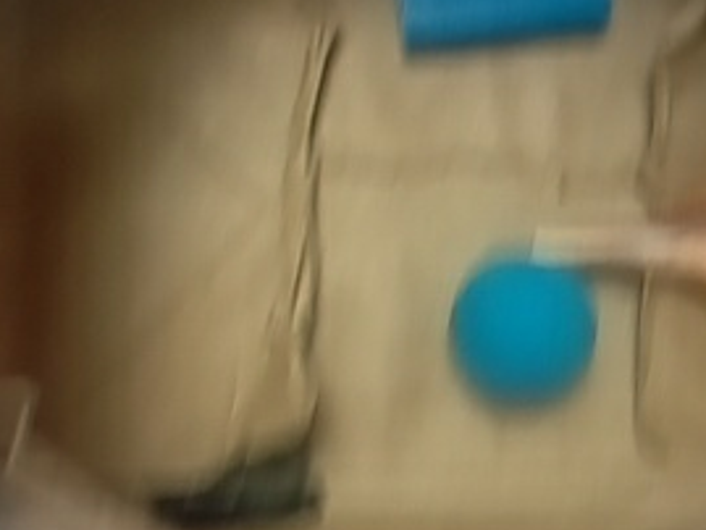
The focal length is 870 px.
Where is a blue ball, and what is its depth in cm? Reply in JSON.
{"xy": [526, 326], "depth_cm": 22.7}
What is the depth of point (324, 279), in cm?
25.5
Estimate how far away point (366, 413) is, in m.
0.255
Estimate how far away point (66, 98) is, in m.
0.252
